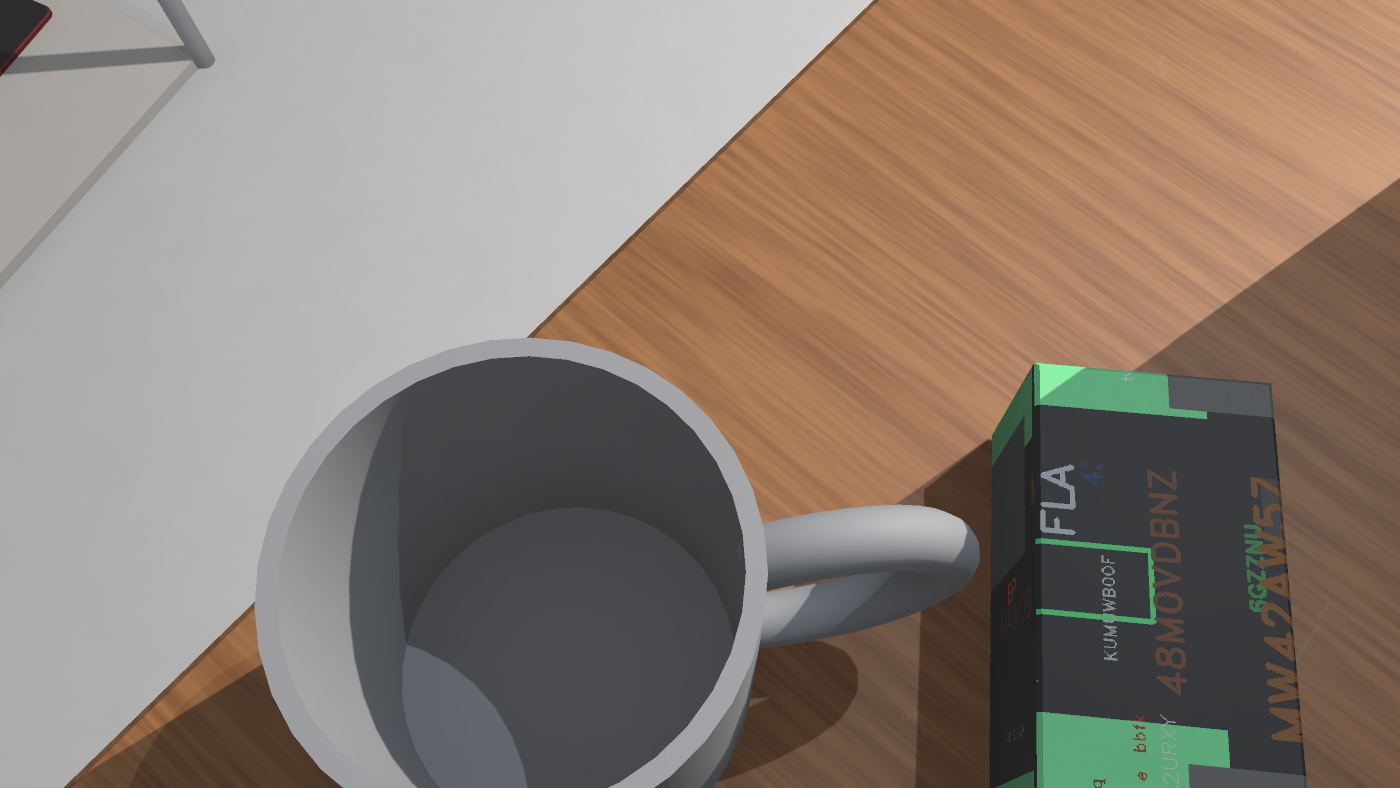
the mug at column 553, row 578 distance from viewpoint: 9.5 inches
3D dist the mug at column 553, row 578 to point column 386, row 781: 3.0 inches
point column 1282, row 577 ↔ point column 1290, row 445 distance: 2.3 inches
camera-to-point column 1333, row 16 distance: 11.7 inches
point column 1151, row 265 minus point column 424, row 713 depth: 1.6 inches
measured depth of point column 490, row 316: 50.0 inches
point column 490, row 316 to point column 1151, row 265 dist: 41.3 inches
